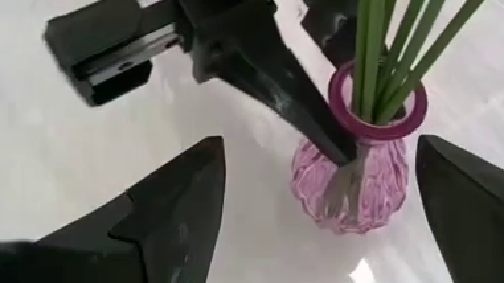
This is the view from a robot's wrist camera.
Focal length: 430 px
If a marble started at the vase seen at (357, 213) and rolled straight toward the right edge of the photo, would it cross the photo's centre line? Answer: no
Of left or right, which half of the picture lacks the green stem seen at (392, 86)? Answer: left
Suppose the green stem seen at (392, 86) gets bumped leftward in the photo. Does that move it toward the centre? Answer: yes
